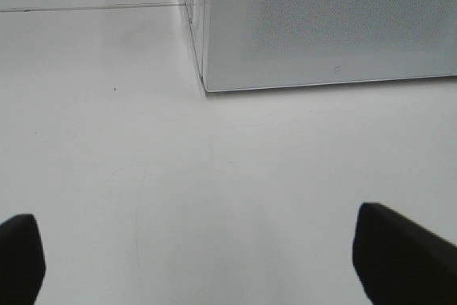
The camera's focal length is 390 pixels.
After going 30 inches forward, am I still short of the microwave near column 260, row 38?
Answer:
no
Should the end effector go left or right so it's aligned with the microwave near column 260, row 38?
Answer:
right
